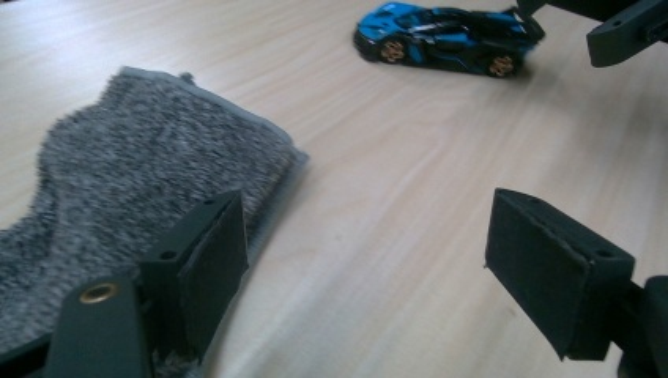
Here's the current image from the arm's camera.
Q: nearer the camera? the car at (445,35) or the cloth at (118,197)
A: The cloth
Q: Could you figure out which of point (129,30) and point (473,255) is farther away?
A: Point (129,30)
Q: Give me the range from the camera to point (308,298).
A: 15.3 cm
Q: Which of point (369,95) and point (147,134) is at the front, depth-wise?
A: Point (147,134)
